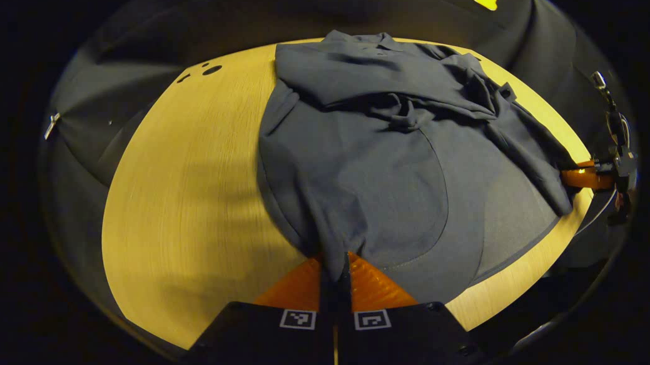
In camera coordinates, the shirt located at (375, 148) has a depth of 20.1 centimeters.
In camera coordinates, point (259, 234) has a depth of 16.2 centimeters.
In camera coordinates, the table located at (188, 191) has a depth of 18.8 centimeters.
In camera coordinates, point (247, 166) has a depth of 20.2 centimeters.
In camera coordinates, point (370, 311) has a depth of 6.8 centimeters.
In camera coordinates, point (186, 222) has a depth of 16.8 centimeters.
